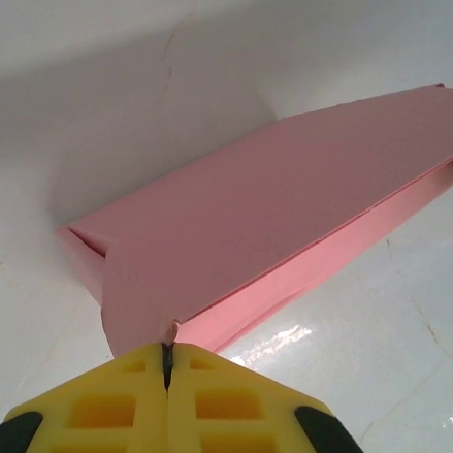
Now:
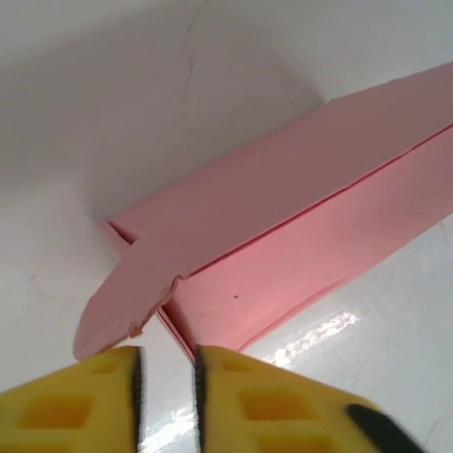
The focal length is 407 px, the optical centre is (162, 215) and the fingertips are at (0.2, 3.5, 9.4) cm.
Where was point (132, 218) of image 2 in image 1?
[98, 226]
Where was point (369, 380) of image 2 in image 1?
[314, 381]
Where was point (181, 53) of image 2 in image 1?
[160, 61]
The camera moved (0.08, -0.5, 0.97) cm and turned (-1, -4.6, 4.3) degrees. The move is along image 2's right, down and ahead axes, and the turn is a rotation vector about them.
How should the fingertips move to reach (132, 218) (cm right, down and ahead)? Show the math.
In image 1: (98, 226)
Lens distortion: small
Without the rotation = (98, 226) rotated by (1, 4.6, -4.3) degrees = (132, 222)
Parallax in y = 222 - 218 = 4 px, too small to triangulate
Estimated depth ≈ 20.5 cm
Right of the camera = (x - centre x) · depth / focal length = (132 - 162) · 20.5 / 407 = -1.5 cm
Down from the camera = (y - centre y) · depth / focal length = (218 - 215) · 20.5 / 407 = 0.2 cm
Offset = (right, down, depth) - fingertips = (-1.5, 0.2, 20.5) - (0.2, 3.5, 9.4) = (-1.7, -3.3, 11.1) cm
Between the fingers? no
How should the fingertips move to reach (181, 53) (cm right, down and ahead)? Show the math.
In image 1: (160, 61)
Lens distortion: small
Without the rotation = (160, 61) rotated by (1, 4.6, -4.3) degrees = (181, 52)
Parallax in y = 52 - 53 = -1 px, too small to triangulate
Estimated depth ≈ 22.6 cm
Right of the camera = (x - centre x) · depth / focal length = (181 - 162) · 22.6 / 407 = 1.1 cm
Down from the camera = (y - centre y) · depth / focal length = (53 - 215) · 22.6 / 407 = -9.0 cm
Offset = (right, down, depth) - fingertips = (1.1, -9.0, 22.6) - (0.2, 3.5, 9.4) = (0.9, -12.5, 13.2) cm
Between the fingers? no
